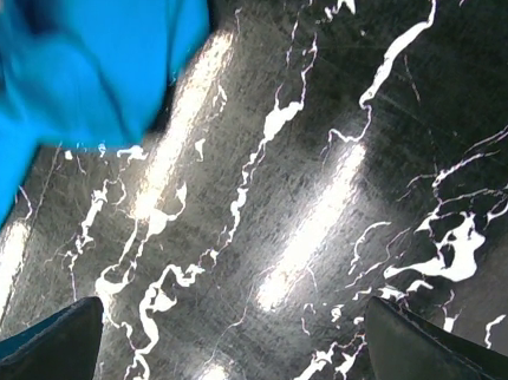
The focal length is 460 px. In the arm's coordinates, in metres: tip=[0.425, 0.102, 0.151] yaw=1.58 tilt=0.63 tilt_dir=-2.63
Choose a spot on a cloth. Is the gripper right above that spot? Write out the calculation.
Cloth: pixel (89, 40)
Going straight down, the gripper lands at: (313, 207)
Error right in the image ≈ -0.139 m
Error up in the image ≈ 0.096 m
Image right, in the arm's axes = (cos(yaw), sin(yaw)) = (cos(1.58), sin(1.58)) = (-0.009, 1.000)
Image up, in the arm's axes = (-sin(yaw), cos(yaw)) = (-1.000, -0.009)
Move = error right × image right + error up × image up = -0.139 × (-0.009, 1.000) + 0.096 × (-1.000, -0.009) = (-0.095, -0.140) m
Target = tip + move = (0.425, 0.102) + (-0.095, -0.140) = (0.330, -0.038) m
Distance to move = √((-0.095)² + (-0.140)²) = 0.169 m
Lined up (within 0.02 m)? 0.169 ≥ 0.02, so no
